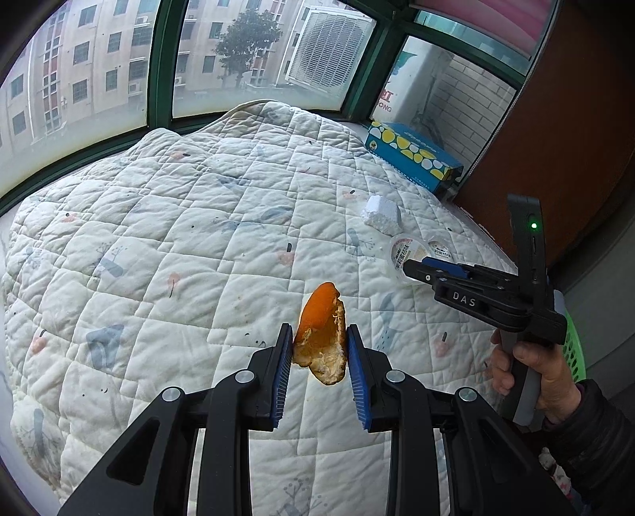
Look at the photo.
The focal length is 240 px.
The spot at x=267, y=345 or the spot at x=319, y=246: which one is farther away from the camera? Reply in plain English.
Between the spot at x=267, y=345 and the spot at x=319, y=246, the more distant from the lens is the spot at x=319, y=246.
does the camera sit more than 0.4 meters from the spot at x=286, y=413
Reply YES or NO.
NO
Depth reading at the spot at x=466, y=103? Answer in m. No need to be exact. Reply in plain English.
Judging by eye, the spot at x=466, y=103 is 0.83 meters from the camera.
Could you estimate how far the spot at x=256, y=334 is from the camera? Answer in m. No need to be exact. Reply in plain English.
In camera coordinates, the spot at x=256, y=334 has a depth of 0.21 meters.
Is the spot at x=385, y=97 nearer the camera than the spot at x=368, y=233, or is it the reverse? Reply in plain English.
Between the spot at x=385, y=97 and the spot at x=368, y=233, the one more in the foreground is the spot at x=368, y=233.
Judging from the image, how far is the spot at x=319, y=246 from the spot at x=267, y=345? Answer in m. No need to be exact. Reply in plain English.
Taking depth into account, the spot at x=319, y=246 and the spot at x=267, y=345 are 0.14 meters apart.
